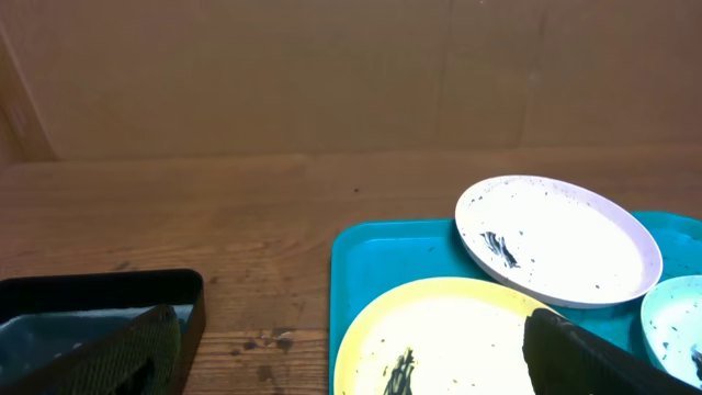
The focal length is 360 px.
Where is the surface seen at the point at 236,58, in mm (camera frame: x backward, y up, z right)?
(-547, 216, -179)

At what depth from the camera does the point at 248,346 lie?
0.929 feet

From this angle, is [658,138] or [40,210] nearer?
[40,210]

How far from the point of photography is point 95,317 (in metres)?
0.303

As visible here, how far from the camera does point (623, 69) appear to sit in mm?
578

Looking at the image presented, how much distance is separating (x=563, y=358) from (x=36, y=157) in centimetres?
80.4

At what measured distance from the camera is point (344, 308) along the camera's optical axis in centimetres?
31.0

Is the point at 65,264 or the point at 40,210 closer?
the point at 65,264

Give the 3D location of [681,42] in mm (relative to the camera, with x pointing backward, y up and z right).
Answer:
(-562, 248, 523)

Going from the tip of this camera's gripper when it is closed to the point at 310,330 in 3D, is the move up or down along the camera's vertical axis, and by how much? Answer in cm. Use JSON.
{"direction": "down", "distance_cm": 7.6}

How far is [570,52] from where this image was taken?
1.843 feet

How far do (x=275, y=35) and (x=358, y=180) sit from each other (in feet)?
0.824

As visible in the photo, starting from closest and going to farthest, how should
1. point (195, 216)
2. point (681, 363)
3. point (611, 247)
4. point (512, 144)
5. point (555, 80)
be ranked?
point (681, 363)
point (611, 247)
point (195, 216)
point (555, 80)
point (512, 144)

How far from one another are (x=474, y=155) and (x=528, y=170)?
3.51 inches

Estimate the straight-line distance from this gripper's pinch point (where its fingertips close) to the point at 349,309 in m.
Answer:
0.224

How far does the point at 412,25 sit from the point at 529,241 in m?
0.360

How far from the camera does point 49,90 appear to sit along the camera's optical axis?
55.9 cm

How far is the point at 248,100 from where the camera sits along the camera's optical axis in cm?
57.8

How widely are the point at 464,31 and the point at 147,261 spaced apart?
20.95 inches

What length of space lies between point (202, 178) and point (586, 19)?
0.636 metres

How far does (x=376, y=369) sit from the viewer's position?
25.7 cm

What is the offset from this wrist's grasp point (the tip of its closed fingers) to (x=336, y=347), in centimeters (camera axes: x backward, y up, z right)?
(-17.5, -7.9, -1.1)

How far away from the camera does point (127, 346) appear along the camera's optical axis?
7.4 centimetres

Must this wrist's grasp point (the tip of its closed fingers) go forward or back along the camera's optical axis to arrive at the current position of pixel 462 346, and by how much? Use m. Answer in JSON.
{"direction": "forward", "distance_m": 0.177}

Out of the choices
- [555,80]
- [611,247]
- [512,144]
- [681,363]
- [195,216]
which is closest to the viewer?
[681,363]

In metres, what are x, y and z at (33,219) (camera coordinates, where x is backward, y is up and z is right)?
(-0.450, -0.027, -0.407)
